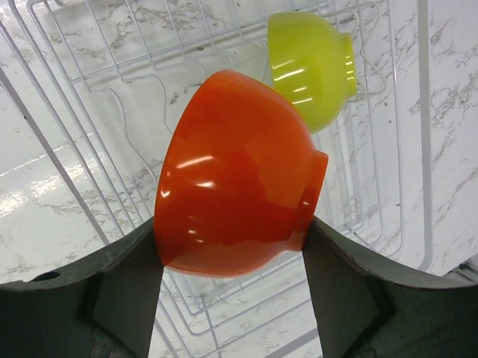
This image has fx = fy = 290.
narrower than 3 cm, the orange bowl located at (243, 173)? True or false?
=> False.
Report the point-to-point distance between the lime green bowl located at (311, 56) and the orange bowl located at (243, 173).
=> 15.5 cm.
